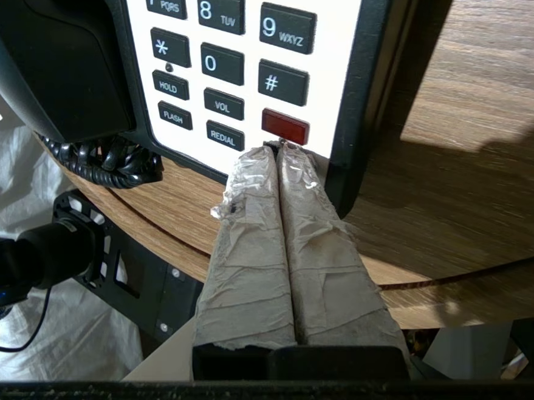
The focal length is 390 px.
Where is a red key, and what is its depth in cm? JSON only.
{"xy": [285, 125], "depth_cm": 11.3}
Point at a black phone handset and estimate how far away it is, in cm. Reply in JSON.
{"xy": [56, 53], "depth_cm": 12.3}
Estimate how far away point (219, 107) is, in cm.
12.2
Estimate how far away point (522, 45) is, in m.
0.102
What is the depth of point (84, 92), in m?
0.136
